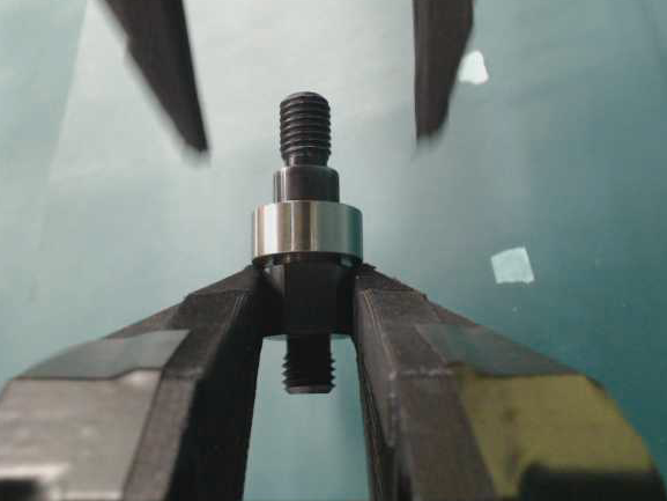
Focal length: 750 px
Which one is more in the foreground, the surface at column 65, row 333 or the dark shaft @ column 305, row 124?
=> the dark shaft @ column 305, row 124
The surface at column 149, row 247 is how far from the camera? No need to be exact.
=> 0.29m
How far from the camera would you say the surface at column 464, row 441 is? No need to be exact.
=> 0.07m
Measure the dark shaft @ column 305, row 124 to the surface at column 149, row 247, straight line. No need to be exact.
=> 0.14m
